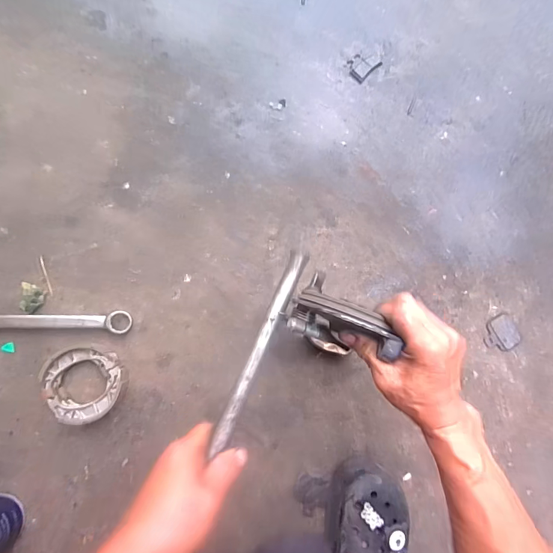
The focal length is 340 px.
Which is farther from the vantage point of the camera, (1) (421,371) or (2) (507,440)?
(2) (507,440)

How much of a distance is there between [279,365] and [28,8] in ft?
2.104

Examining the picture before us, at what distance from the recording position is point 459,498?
0.295 metres

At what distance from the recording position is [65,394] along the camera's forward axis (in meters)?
0.456

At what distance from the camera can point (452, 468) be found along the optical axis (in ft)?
0.976

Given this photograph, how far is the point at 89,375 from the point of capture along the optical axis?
47.6 cm

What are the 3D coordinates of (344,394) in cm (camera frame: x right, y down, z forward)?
(9.5, 16.6, 48.1)

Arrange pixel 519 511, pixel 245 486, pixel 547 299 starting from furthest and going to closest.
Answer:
pixel 547 299 → pixel 245 486 → pixel 519 511

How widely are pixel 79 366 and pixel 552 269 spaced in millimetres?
701

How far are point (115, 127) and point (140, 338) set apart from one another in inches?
12.18

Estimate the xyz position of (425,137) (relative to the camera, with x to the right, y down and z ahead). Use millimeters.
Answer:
(234, -217, 536)

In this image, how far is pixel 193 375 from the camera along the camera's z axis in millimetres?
475

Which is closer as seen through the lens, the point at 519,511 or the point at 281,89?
the point at 519,511

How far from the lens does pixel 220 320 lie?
488 mm

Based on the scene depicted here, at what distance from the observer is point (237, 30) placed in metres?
0.537

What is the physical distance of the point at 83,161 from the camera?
19.32 inches

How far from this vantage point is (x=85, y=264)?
0.485 metres

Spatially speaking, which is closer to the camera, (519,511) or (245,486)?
(519,511)

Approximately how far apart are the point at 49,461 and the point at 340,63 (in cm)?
72.0

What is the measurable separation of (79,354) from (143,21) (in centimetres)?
50.3

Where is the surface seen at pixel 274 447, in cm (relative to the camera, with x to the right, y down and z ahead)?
(-0.3, 23.5, 47.0)

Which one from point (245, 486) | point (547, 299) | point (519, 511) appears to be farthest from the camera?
point (547, 299)

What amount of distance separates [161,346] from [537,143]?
66.0cm
